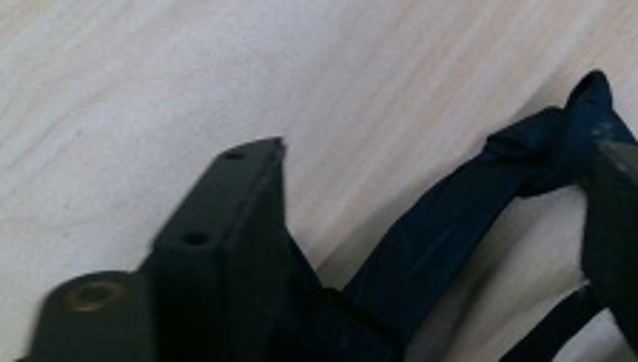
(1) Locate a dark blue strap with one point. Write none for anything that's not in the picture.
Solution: (x=434, y=240)
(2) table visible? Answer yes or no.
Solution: Yes
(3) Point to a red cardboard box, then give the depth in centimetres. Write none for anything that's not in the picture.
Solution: none
